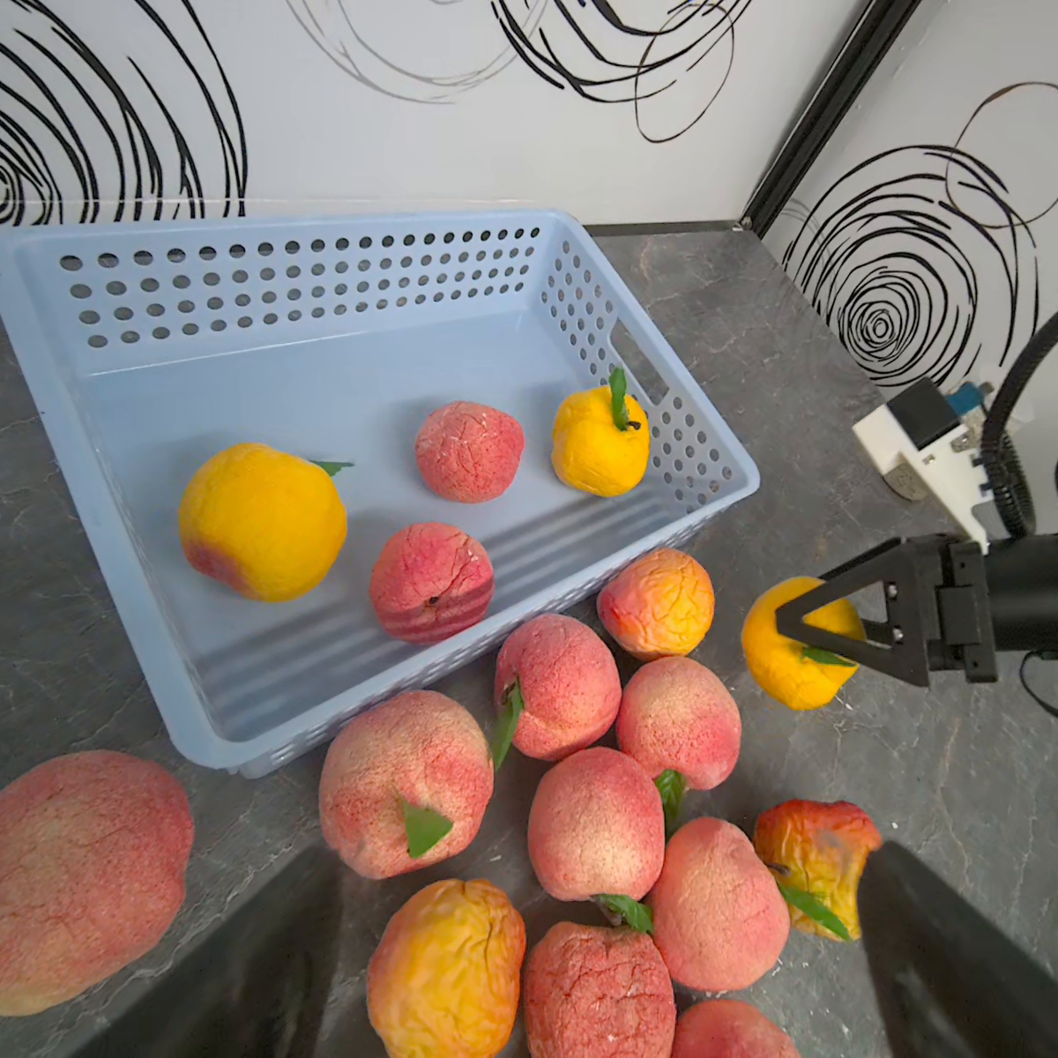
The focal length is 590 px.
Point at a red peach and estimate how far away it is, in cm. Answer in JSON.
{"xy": [406, 755], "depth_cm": 24.4}
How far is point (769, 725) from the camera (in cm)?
40.7
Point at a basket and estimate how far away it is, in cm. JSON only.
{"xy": [195, 336], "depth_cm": 34.8}
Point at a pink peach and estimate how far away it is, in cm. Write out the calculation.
Pixel: (595, 821)
Edges: (528, 823), (662, 823)
Size in the image = 662 - 528 = 134 px
Physical size: about 6.2 cm
Distance from the camera = focal length * physical size / size in the image = 590 * 6.2 / 134 = 27.3 cm
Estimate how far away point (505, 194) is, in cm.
56.4
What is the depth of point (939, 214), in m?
0.65
